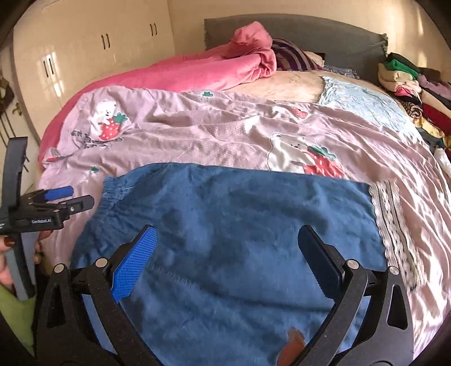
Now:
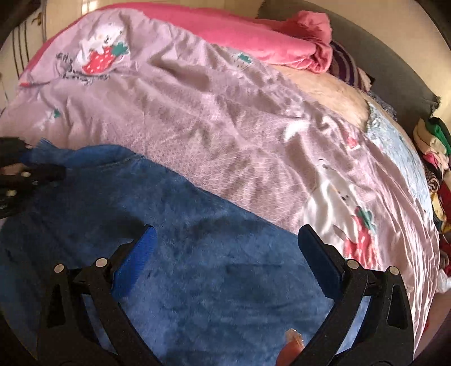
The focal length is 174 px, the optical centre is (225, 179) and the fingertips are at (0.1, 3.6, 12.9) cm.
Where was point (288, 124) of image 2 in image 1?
[244, 122]
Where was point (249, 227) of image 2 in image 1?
[235, 173]
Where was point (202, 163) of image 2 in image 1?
[203, 158]
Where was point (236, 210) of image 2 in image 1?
[225, 169]
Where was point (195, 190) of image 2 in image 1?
[203, 166]
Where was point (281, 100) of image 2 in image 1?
[240, 111]
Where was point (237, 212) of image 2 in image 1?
[226, 169]
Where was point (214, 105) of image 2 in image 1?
[199, 131]
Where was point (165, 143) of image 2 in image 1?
[180, 157]
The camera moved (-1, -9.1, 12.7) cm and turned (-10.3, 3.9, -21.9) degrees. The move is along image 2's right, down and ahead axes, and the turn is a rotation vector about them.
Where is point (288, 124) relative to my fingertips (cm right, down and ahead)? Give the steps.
Match in image 1: (244, 122)
Lens distortion: too large to triangulate
Depth: about 21.7 cm
Right of the camera: about 8.6 cm
Down from the camera: about -7.6 cm
Offset = (right, down, depth) - fingertips = (8.6, -7.6, 21.7) - (0.1, 3.6, 12.9) = (8.5, -11.2, 8.8) cm
Would closing now pinch that exact spot? no
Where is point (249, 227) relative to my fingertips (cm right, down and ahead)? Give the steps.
Match in image 1: (235, 173)
Lens distortion: small
With the camera's turn undone = (235, 173) rotated by (10.3, -3.9, 21.9) degrees = (231, 144)
Shift in y = 144 - 227 = -83 px
Pixels from centre = 144 - 179 = -35 px
Depth = (focal length * move down - pixels from centre * move ahead) / shift = (174 * (-9.1) - (-35) * 12.7) / (-83) = (-1583.4 - (-444.5)) / (-83) = -1138.9 / (-83) = 13.7 cm
Right of the camera = (x - centre x) * depth / focal length = (249 - 225) * 13.7 / 174 = 1.9 cm
Down from the camera = (y - centre y) * depth / focal length = (227 - 179) * 13.7 / 174 = 3.8 cm
Offset = (right, down, depth) - fingertips = (1.9, 3.8, 13.7) - (0.1, 3.6, 12.9) = (1.8, 0.2, 0.8) cm
Would closing now pinch that exact spot? maybe
